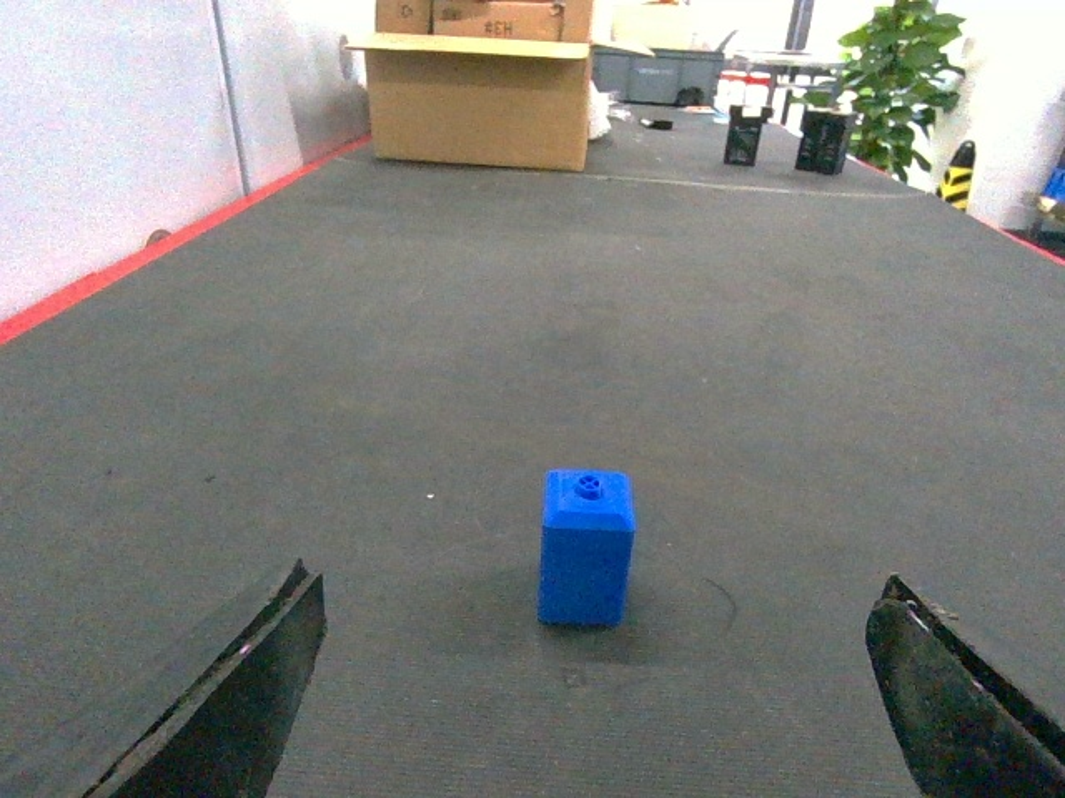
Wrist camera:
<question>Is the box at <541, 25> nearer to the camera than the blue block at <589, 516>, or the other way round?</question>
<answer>Going with the blue block.</answer>
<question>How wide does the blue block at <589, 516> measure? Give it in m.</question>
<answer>0.043 metres or so.</answer>
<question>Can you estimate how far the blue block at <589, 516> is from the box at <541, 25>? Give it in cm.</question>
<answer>Close to 127.2 centimetres.</answer>
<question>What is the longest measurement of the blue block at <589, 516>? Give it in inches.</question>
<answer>3.2 inches.</answer>
